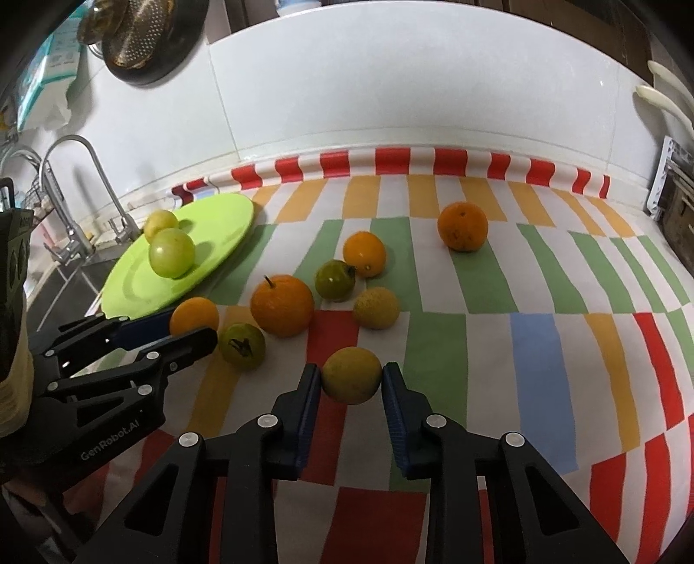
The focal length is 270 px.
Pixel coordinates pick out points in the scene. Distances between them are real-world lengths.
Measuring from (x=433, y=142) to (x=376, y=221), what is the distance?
0.16 meters

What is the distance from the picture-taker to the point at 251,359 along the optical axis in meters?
0.15

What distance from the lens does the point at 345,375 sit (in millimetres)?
109

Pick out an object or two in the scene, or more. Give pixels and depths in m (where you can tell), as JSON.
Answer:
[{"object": "plate", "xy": [208, 226], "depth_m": 0.290}, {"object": "tap", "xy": [63, 204]}, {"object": "colander", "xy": [134, 39]}, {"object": "yellow-green round fruit", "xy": [352, 375], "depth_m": 0.109}]

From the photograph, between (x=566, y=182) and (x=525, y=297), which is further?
(x=566, y=182)

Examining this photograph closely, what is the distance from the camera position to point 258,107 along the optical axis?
282 millimetres

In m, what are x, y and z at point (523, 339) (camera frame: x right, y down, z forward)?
(0.111, 0.026, 0.145)

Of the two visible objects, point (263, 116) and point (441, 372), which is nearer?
point (441, 372)

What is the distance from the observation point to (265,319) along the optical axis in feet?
0.52

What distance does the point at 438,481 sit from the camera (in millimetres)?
54

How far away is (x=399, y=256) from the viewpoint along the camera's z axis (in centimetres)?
21.1

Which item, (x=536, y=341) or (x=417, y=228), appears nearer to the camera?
(x=536, y=341)

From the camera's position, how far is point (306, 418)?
82mm

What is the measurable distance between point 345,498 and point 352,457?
0.02 metres

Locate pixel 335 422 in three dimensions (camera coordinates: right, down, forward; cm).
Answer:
(-0.8, 6.5, 13.0)

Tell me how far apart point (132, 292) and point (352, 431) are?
27.9cm

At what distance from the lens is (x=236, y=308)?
196 millimetres

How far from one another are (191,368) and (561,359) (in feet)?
0.83
